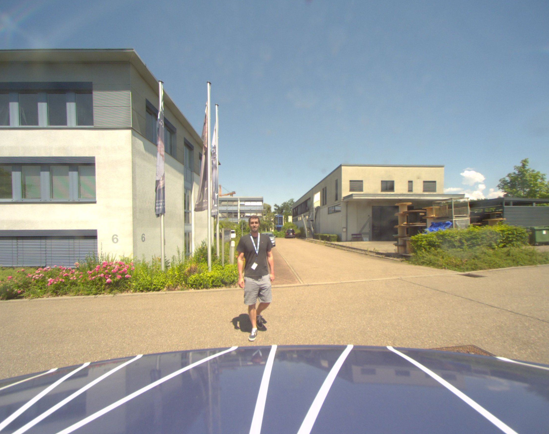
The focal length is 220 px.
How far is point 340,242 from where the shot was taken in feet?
84.4

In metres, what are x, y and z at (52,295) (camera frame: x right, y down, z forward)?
(-6.12, 2.18, 6.06)

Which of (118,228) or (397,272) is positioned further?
(118,228)

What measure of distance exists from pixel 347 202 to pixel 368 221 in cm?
344

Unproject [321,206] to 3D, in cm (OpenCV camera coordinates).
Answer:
(751, -157, 3602)

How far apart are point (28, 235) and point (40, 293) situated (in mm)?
5644

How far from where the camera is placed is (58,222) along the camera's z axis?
389 inches

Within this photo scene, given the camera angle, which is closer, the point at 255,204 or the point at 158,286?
the point at 158,286

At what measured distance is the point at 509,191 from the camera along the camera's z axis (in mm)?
23052

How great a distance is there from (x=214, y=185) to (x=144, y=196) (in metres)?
4.64

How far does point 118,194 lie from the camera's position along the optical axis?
9911 millimetres

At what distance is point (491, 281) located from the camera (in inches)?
263

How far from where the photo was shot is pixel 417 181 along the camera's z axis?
27022 mm

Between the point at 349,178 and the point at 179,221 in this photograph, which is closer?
the point at 179,221

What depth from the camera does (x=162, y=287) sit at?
6.34 m

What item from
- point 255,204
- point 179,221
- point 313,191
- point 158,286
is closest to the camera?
point 158,286

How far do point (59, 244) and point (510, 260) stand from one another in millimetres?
18590

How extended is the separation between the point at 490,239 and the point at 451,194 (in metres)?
18.0

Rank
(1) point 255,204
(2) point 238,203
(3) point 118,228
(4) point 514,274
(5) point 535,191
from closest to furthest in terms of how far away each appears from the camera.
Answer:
(4) point 514,274 < (3) point 118,228 < (5) point 535,191 < (1) point 255,204 < (2) point 238,203

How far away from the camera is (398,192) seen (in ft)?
88.1

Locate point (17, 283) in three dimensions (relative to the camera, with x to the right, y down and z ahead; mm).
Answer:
(-7297, 1897, 6258)

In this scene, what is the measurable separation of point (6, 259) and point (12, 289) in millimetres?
6241

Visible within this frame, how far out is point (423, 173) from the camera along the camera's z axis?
2714 centimetres
